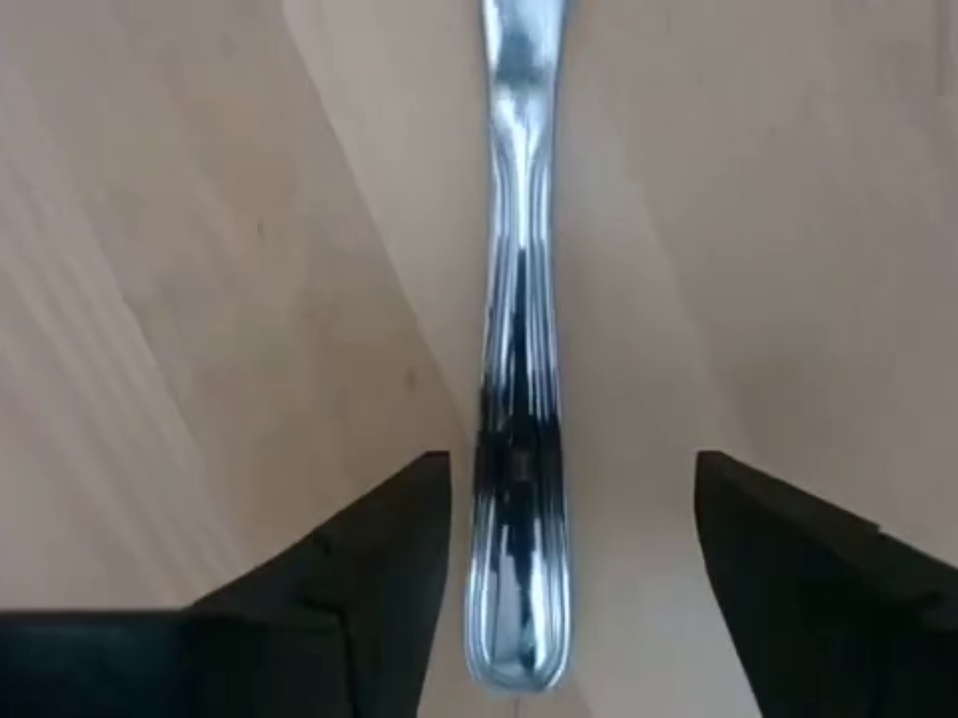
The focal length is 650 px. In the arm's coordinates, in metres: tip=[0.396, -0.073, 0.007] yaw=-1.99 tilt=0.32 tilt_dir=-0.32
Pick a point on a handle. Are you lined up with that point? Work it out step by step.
Handle: at (519, 569)
Going straight down, the gripper lands at: (573, 454)
Gap right in the picture ≈ -0.010 m
Gap up in the picture ≈ -0.021 m
Picture right, in the arm's axes = (cos(yaw), sin(yaw)) = (cos(-1.99), sin(-1.99)) = (-0.407, -0.913)
Picture up, in the arm's axes = (-sin(yaw), cos(yaw)) = (0.913, -0.407)
Move = gap right × picture right + gap up × picture up = -0.010 × (-0.407, -0.913) + (-0.021) × (0.913, -0.407) = (-0.015, 0.018) m
Target = tip + move = (0.396, -0.073) + (-0.015, 0.018) = (0.381, -0.055) m
Distance to move = √((-0.015)² + 0.018²) = 0.023 m
Lined up (within 0.02 m)? 0.023 ≥ 0.02, so no
